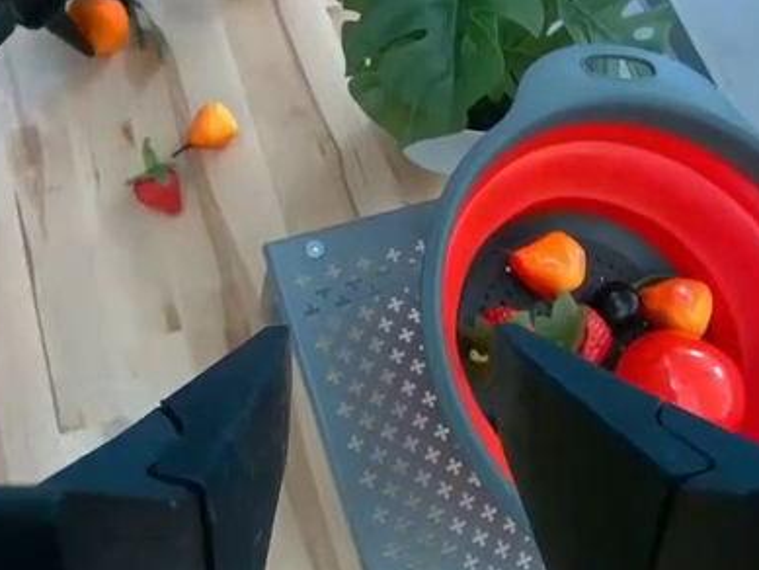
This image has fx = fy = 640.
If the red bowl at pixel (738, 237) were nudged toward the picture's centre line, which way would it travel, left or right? left
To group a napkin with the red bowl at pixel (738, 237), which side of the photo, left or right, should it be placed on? right
